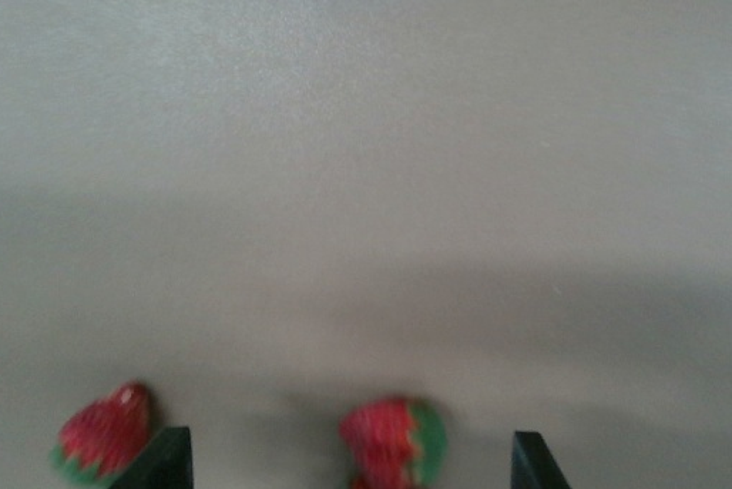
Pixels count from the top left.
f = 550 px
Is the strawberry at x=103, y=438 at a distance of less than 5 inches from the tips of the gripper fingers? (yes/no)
Yes.
